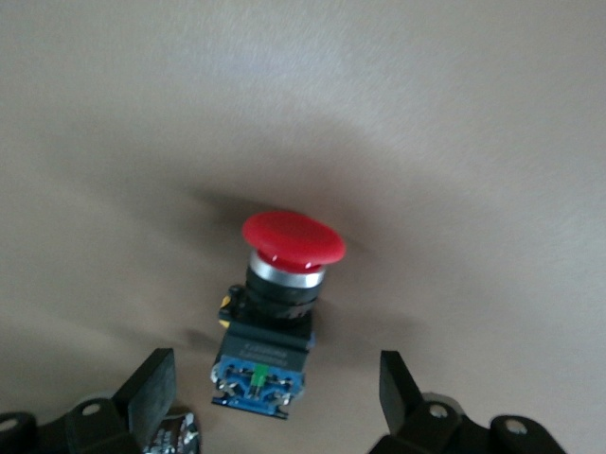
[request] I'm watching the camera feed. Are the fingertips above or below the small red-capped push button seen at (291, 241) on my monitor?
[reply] below
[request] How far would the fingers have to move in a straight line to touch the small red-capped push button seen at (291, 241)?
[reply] 62 mm
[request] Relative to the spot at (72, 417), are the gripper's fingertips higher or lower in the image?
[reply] higher
